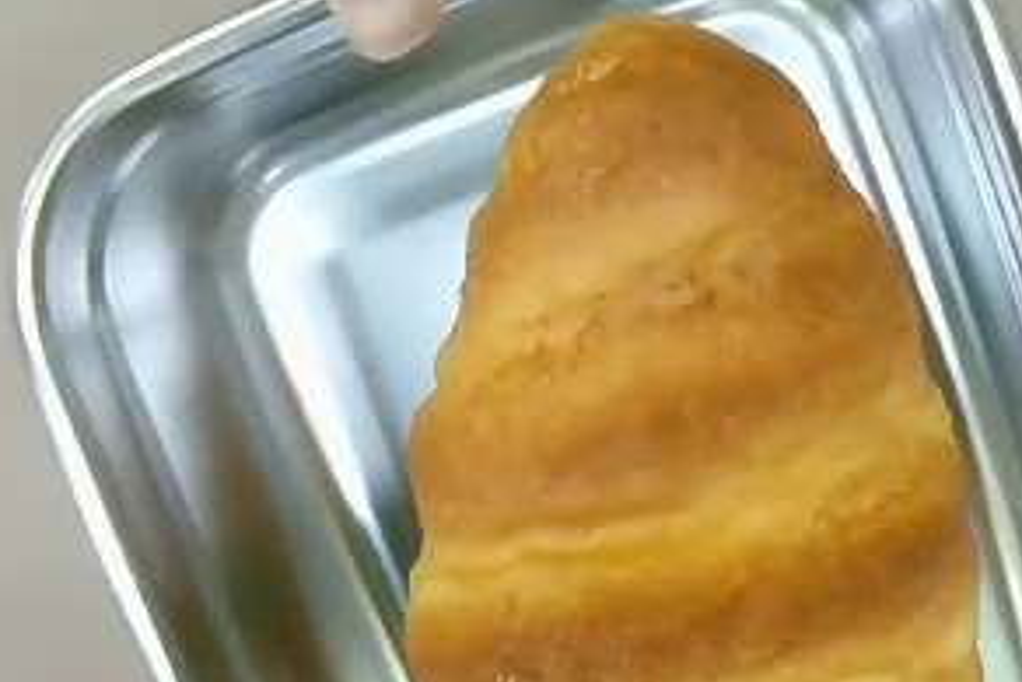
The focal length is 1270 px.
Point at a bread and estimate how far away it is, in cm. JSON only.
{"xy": [694, 575], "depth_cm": 9.9}
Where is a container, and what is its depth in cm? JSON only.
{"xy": [190, 190], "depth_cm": 17.4}
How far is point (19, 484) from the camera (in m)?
0.22
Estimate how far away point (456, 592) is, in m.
0.11
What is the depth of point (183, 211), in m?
0.18
